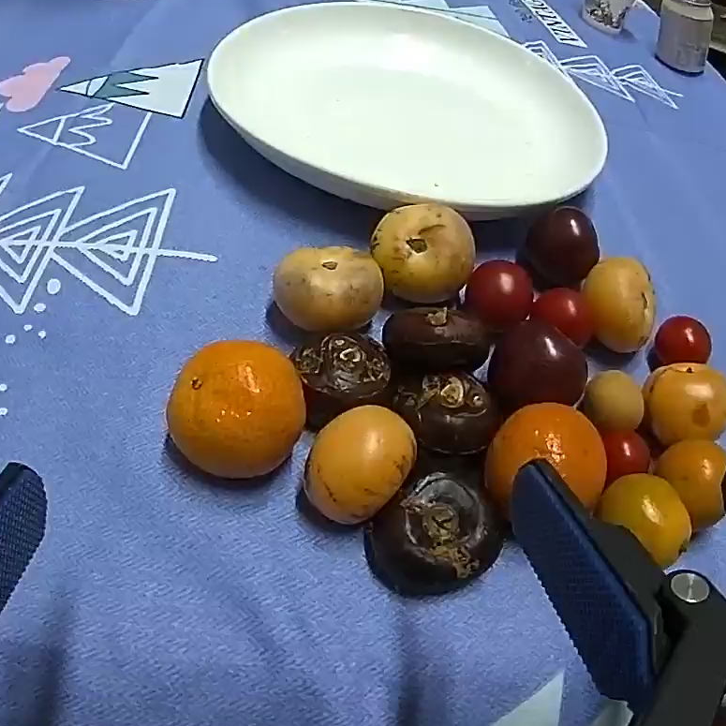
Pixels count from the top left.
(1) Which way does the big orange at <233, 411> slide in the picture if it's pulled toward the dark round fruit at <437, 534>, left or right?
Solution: right
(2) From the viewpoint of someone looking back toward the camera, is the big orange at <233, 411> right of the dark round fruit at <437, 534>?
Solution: yes
